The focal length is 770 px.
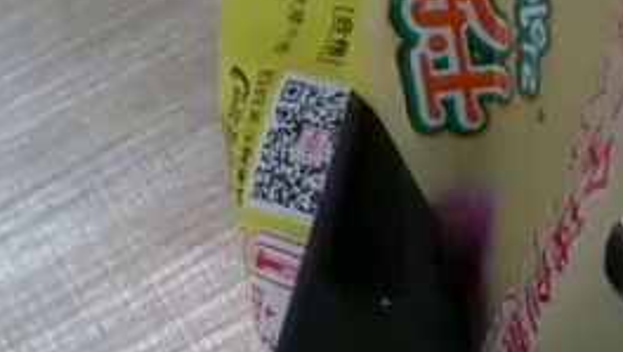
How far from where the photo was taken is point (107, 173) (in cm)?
20.0

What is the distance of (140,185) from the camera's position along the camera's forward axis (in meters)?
0.200

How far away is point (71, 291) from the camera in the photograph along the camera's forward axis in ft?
0.673

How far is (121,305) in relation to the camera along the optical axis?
8.07 inches

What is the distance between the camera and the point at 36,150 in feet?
0.657

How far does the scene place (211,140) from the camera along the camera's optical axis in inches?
7.78

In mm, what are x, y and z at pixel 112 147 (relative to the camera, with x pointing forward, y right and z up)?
(199, -50, 8)

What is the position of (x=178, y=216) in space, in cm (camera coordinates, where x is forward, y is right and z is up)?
(20.1, -3.3, -1.0)

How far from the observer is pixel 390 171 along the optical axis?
0.288 ft

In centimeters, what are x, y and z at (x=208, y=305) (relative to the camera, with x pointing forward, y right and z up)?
(20.4, -2.6, -3.3)

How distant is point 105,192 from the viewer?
0.201 metres

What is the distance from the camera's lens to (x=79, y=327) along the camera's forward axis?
206mm
